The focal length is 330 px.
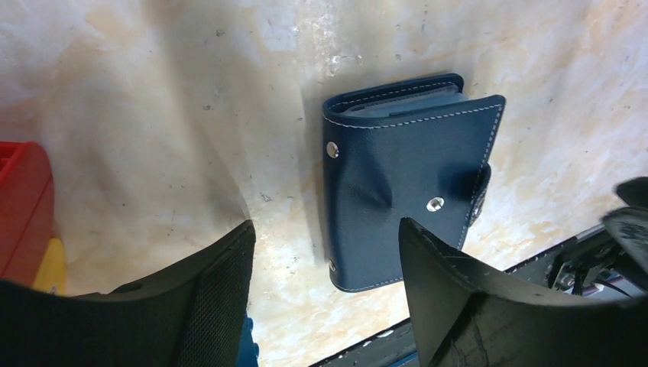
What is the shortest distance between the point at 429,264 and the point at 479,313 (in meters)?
0.03

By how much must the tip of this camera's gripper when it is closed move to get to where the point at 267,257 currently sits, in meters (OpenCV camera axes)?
(-0.033, 0.020, 0.025)

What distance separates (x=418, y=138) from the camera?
13.4cm

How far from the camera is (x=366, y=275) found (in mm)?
178

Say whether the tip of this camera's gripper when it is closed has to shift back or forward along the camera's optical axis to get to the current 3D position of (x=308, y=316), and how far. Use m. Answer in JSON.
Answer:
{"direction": "forward", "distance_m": 0.072}

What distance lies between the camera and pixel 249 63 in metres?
0.12

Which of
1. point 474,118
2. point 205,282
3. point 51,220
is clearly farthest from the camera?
point 474,118

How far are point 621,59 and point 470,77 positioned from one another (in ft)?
0.36

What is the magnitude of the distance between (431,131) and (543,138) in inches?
4.64

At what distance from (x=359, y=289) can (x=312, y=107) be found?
0.11 m

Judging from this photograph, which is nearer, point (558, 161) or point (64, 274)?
point (64, 274)

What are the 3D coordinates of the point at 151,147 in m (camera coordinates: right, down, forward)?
(-0.065, -0.013, 0.119)

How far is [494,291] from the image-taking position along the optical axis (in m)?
0.07

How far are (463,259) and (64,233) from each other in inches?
5.68

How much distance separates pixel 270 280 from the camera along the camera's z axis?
18.6 centimetres

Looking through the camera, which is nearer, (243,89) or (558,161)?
(243,89)

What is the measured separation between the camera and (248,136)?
0.13 m

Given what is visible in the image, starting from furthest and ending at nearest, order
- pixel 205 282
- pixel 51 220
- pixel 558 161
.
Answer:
pixel 558 161 > pixel 51 220 > pixel 205 282

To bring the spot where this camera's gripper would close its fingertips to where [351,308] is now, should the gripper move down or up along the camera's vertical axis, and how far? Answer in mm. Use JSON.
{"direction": "down", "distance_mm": 70}

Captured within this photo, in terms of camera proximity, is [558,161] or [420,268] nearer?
[420,268]

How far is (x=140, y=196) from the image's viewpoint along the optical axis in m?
0.13

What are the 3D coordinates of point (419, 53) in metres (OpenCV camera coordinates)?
(0.038, -0.055, 0.139)

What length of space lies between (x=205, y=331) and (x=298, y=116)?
8.4 centimetres

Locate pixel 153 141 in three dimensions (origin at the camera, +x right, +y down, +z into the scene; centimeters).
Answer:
(-6.4, -1.5, 11.8)

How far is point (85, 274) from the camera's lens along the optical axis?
0.14 metres

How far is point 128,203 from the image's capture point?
0.421 ft

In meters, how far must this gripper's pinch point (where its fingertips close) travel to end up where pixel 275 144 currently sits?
0.04
